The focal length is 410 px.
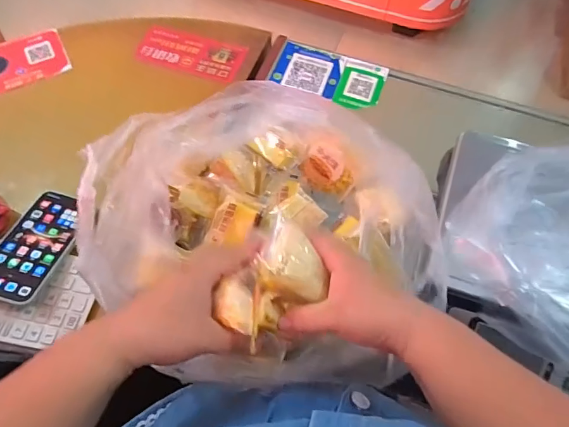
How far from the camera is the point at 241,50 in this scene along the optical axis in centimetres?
76.1

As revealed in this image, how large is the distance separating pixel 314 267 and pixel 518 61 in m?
2.084

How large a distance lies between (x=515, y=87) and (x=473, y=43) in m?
0.304

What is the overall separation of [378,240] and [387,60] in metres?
1.823

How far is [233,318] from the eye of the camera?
35.2 centimetres

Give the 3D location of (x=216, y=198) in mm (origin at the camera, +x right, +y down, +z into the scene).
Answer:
(-90, -20, 557)

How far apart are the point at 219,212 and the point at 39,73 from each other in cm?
47.7

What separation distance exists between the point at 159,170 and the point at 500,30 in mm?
2038

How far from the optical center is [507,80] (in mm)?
1981

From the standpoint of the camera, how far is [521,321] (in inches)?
16.01

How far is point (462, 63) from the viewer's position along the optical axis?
204.5 centimetres

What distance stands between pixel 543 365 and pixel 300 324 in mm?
314

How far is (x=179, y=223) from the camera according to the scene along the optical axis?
54.9cm

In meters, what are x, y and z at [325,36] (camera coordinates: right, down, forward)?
(0.211, -0.897, 2.071)

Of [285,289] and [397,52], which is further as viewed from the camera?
[397,52]

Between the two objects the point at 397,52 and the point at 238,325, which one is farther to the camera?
the point at 397,52

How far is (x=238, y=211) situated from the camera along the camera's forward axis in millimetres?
537

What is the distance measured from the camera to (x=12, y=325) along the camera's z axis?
0.537m

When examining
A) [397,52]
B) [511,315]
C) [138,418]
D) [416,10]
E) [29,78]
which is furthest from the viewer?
[397,52]

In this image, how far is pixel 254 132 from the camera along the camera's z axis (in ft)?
1.942

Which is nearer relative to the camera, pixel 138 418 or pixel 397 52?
pixel 138 418

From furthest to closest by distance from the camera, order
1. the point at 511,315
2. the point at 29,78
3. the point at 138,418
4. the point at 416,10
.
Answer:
the point at 416,10 > the point at 29,78 > the point at 138,418 > the point at 511,315

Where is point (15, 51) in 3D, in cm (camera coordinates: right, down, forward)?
(-48.5, -29.3, 77.6)
